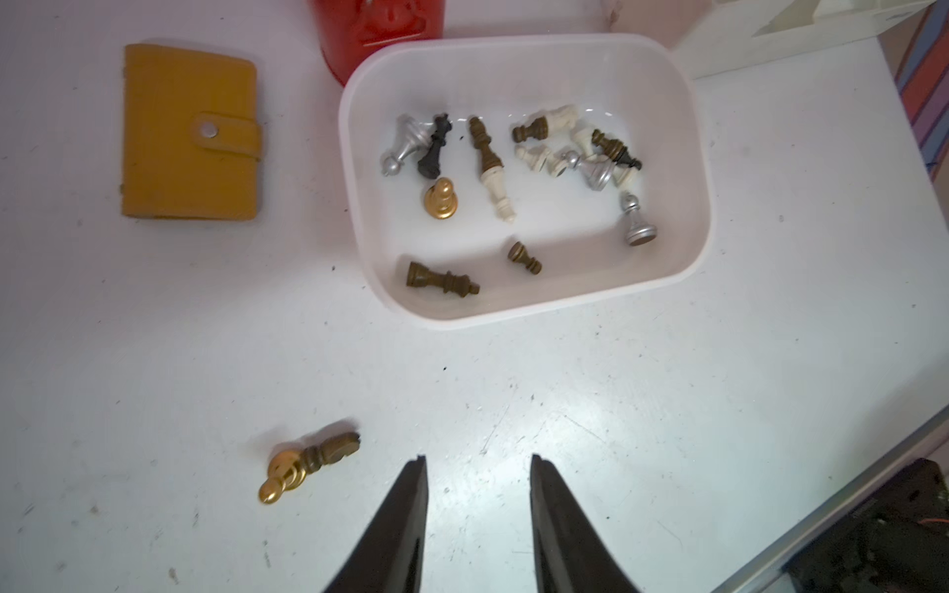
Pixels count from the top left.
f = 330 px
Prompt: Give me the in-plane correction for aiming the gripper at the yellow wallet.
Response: left by 0.185m, up by 0.078m

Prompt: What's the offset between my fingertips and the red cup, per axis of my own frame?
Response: left by 0.069m, up by 0.130m, forward by 0.175m

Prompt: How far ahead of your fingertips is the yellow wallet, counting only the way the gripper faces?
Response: 0.176m

